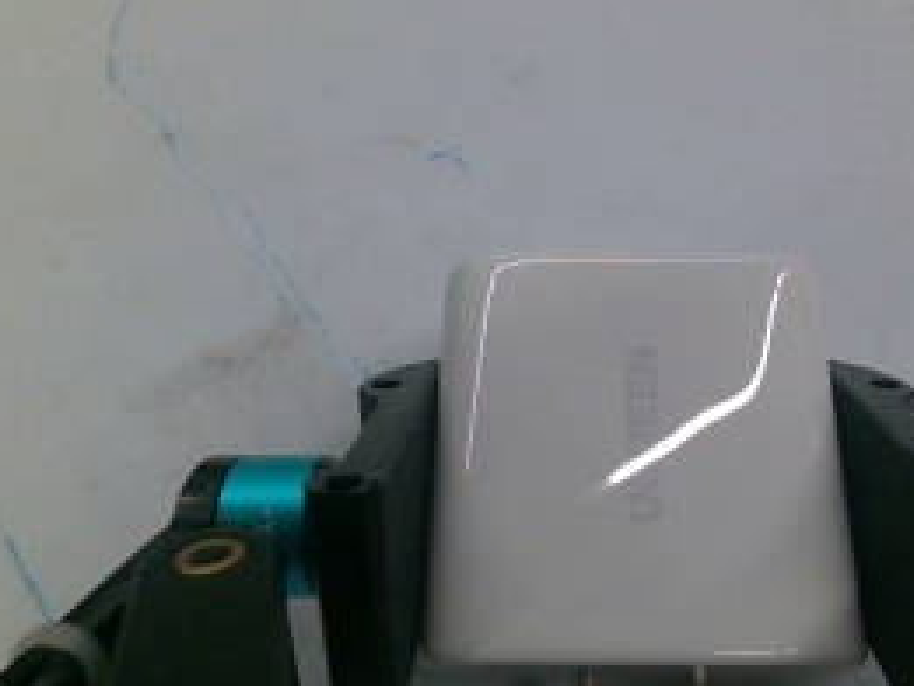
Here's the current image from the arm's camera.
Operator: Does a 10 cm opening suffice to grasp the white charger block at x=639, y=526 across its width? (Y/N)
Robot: Y
